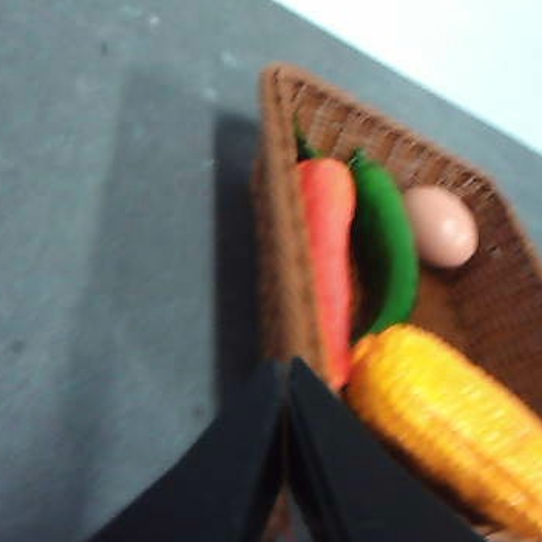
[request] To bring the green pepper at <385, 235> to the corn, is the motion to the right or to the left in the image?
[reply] right
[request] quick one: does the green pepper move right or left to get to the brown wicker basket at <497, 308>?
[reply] right
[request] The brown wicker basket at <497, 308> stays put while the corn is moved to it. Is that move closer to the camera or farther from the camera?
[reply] farther
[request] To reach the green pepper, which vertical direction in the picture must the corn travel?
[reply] up
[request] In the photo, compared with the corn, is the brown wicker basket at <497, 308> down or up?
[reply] up
